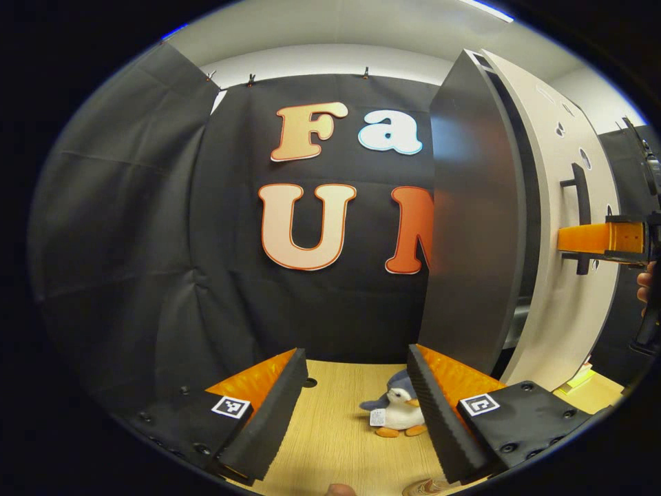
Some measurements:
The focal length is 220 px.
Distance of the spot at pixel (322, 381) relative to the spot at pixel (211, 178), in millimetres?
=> 858
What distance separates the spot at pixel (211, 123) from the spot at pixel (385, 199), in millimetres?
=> 798
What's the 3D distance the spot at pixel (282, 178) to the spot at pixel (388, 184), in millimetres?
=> 347
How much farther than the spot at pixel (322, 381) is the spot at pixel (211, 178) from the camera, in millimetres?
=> 137
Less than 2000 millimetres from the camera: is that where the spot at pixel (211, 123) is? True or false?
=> True.
